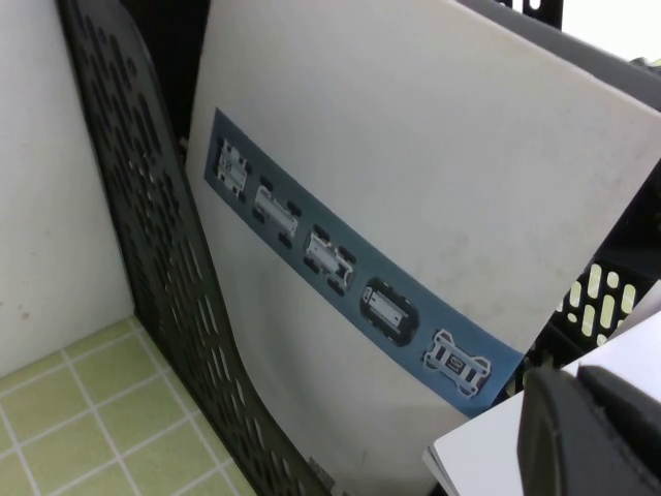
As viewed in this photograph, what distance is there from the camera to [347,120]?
275 mm

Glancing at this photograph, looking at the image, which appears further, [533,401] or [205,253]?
[205,253]

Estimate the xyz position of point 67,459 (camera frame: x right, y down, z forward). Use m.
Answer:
(-0.174, 0.135, 0.416)

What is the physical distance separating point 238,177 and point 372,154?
0.323ft

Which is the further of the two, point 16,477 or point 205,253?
point 16,477

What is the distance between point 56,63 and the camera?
32.1 centimetres

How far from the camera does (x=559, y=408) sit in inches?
3.78

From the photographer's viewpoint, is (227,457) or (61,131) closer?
(61,131)

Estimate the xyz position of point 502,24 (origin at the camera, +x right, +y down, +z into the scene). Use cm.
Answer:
(5.9, -8.0, 21.9)

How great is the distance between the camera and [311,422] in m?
0.357

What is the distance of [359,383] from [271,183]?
0.367 ft

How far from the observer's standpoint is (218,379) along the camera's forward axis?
1.233 ft

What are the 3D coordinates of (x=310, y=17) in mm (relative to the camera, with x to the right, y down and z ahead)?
(-10, -103, 274)

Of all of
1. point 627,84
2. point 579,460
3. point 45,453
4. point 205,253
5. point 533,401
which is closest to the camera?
point 579,460

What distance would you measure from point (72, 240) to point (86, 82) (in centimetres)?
13.3

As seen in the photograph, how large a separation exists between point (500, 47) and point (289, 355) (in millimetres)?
204

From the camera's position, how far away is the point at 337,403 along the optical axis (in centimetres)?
33.6

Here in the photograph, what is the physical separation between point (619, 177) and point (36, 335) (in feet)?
1.298

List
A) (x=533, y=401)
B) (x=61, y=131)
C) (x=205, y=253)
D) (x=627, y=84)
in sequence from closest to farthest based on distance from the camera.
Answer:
(x=533, y=401) → (x=627, y=84) → (x=205, y=253) → (x=61, y=131)

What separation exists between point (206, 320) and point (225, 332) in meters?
0.025

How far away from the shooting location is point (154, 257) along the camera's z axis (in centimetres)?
36.9

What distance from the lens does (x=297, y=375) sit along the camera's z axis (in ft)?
1.161

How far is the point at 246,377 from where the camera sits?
326 mm
